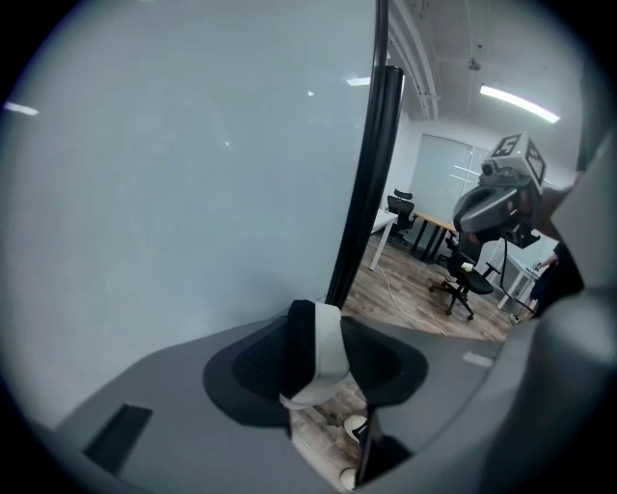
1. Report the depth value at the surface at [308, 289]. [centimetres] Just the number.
12.5
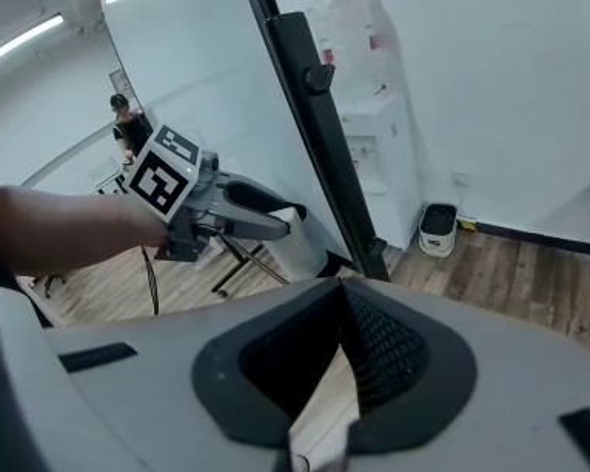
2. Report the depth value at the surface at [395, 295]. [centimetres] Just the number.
9.2
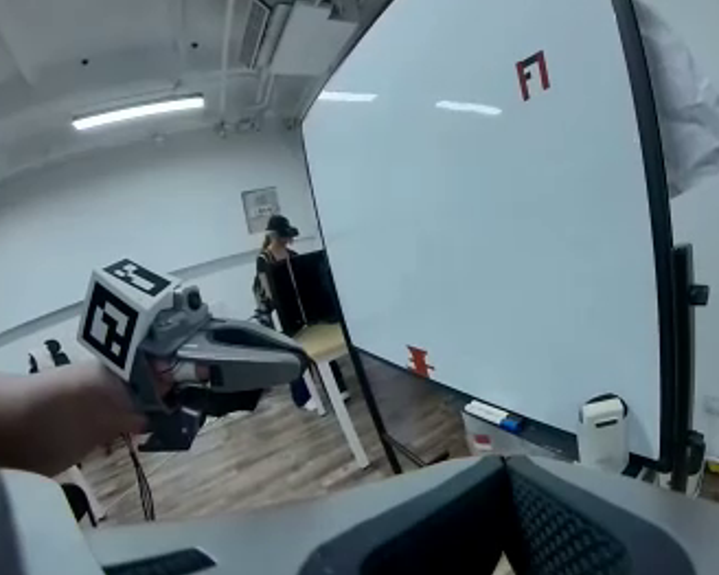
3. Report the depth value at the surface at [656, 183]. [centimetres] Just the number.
24.3
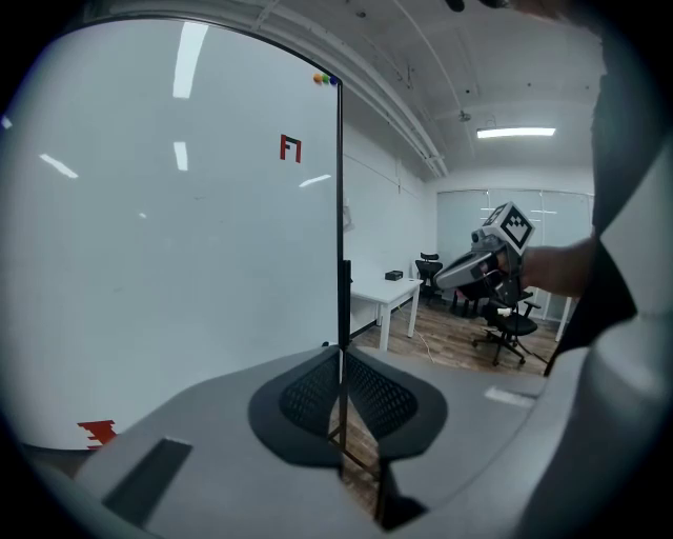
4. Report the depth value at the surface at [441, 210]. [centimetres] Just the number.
307.1
